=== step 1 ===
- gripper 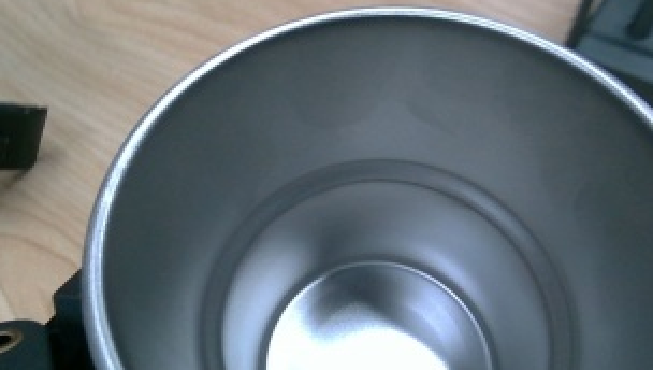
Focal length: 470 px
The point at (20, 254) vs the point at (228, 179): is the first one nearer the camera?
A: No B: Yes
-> A: No
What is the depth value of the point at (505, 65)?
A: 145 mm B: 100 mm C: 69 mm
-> C: 69 mm
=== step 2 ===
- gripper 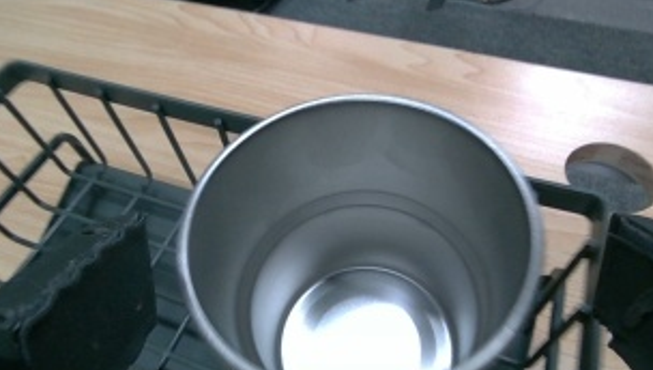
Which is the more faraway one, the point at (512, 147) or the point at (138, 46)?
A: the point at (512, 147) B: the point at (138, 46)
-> B: the point at (138, 46)
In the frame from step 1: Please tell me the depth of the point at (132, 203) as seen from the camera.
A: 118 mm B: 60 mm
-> B: 60 mm
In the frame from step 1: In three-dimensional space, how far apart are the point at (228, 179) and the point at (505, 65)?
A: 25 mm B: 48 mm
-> B: 48 mm
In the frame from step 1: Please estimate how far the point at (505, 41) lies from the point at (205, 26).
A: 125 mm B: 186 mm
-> B: 186 mm
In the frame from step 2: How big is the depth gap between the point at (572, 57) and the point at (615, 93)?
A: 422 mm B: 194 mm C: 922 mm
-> C: 922 mm
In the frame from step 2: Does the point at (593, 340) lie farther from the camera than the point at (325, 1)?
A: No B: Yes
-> A: No
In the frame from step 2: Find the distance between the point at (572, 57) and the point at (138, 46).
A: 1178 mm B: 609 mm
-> A: 1178 mm
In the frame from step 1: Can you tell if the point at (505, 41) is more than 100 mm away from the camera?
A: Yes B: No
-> B: No
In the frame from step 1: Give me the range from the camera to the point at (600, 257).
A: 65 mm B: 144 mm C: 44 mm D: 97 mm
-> A: 65 mm
